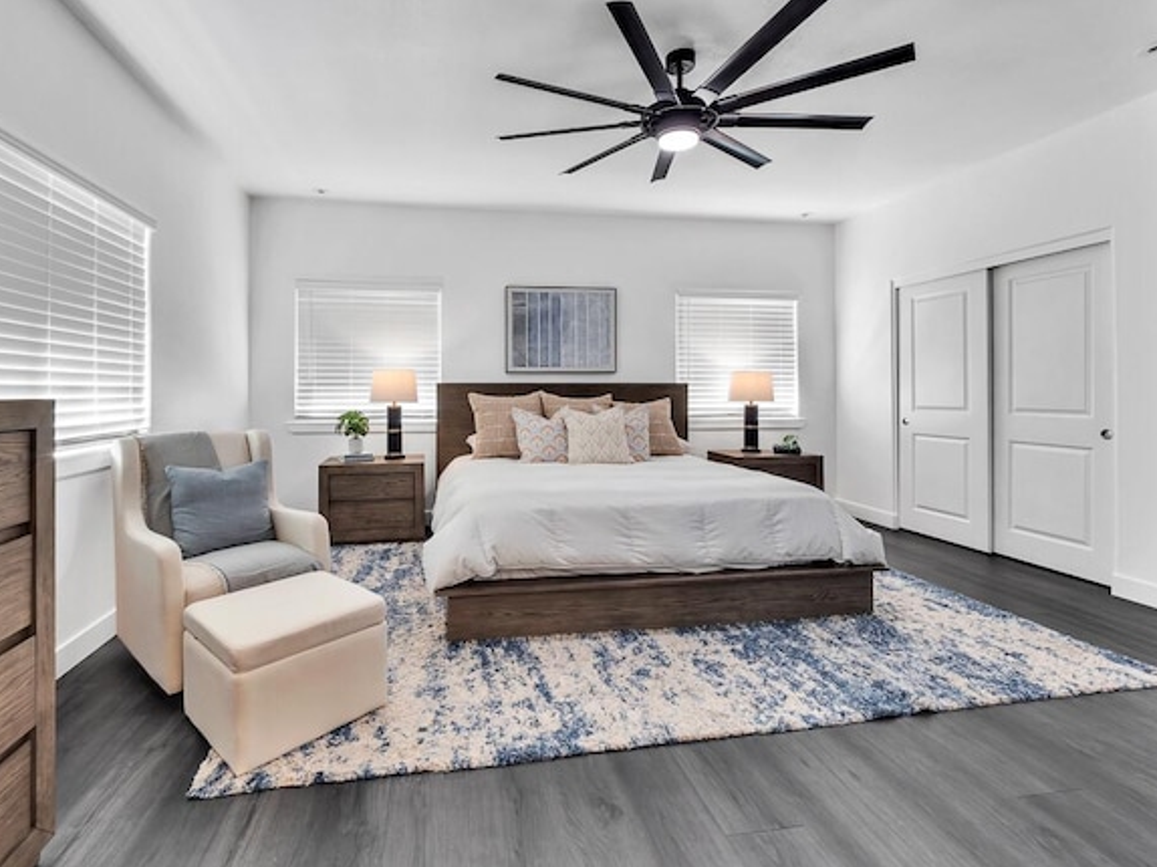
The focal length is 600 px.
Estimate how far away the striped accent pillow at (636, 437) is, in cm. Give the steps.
Endpoints: (636, 406), (639, 461)
True span ≈ 39.8 cm
Span in the image = √((639 − 636)² + (461 − 406)²) = 55 px
Distance = focal length × true span / span in the image = 600 × 39.8 / 55 = 434.2 cm
